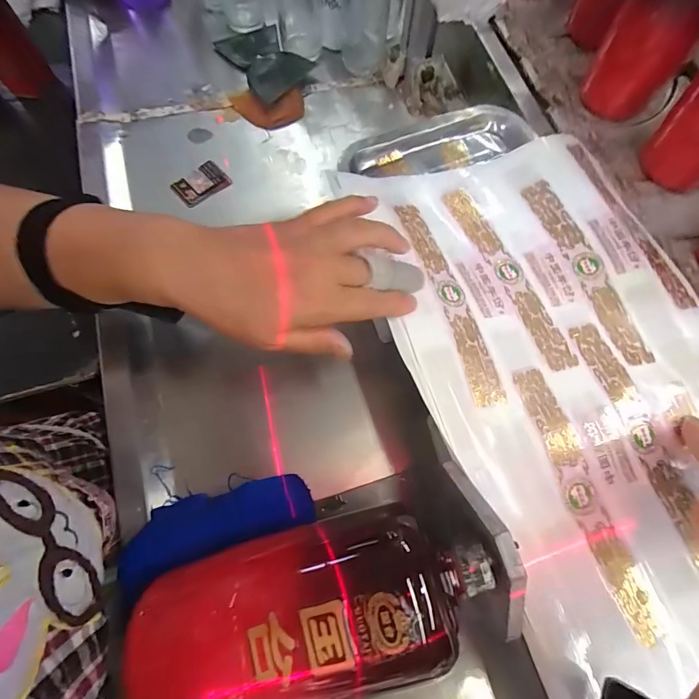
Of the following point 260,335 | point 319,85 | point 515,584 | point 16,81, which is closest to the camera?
point 515,584

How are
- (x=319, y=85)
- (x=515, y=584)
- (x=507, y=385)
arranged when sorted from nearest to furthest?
(x=515, y=584)
(x=507, y=385)
(x=319, y=85)

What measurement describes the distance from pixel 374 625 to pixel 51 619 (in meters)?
0.157

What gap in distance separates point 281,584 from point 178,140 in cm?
45.2

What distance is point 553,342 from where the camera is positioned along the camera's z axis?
0.319 meters

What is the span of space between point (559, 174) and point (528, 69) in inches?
7.12

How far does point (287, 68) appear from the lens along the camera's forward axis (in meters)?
0.465

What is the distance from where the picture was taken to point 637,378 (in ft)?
1.013

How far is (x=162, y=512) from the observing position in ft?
0.978

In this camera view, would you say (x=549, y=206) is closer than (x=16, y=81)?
Yes

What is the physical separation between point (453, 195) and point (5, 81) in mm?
750

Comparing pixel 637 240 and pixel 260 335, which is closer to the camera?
pixel 260 335

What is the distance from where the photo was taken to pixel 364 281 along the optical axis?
0.258 meters

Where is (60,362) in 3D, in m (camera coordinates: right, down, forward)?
(-0.377, 0.017, 0.511)

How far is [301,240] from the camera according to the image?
242 millimetres

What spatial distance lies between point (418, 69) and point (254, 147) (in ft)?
0.695

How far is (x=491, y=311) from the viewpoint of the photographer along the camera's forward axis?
0.324m

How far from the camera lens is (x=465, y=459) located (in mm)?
266

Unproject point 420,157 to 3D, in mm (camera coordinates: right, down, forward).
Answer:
(69, -187, 381)

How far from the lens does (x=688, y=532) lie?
10.92 inches

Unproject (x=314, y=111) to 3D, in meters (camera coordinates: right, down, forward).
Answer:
(-0.041, -0.277, 0.457)

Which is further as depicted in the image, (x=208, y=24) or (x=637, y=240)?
(x=208, y=24)

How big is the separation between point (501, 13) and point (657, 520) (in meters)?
0.573
